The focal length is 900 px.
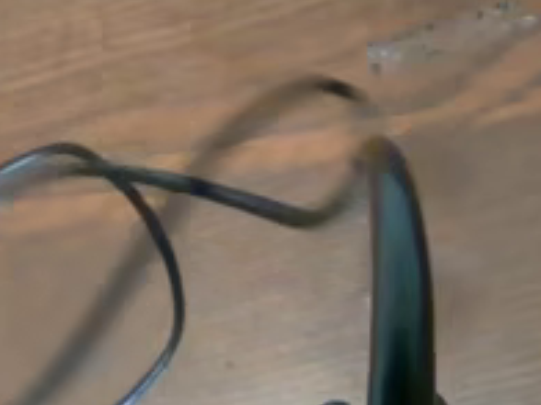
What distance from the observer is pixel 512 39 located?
40.6 centimetres

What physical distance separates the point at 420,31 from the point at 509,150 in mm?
71

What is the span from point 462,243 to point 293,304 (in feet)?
0.27

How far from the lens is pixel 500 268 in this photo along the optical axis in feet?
1.30

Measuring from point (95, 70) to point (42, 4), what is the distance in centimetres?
4.8

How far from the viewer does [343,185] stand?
1.377ft

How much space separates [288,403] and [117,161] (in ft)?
0.47

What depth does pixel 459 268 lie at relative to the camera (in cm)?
40.1

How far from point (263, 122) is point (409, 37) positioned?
81 mm

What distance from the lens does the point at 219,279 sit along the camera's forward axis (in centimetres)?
43.1

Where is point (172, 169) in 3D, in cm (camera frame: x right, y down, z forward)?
(-4.6, -1.7, 44.3)

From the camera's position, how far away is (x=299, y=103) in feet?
1.41

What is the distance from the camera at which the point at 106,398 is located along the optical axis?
43.8 cm

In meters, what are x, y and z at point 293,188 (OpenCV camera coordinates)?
(0.012, -0.007, 0.426)

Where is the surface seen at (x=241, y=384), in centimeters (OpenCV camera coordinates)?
(-1.2, 8.4, 42.2)

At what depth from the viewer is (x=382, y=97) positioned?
0.42m

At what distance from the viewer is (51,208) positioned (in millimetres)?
457

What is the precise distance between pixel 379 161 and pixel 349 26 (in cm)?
6.9
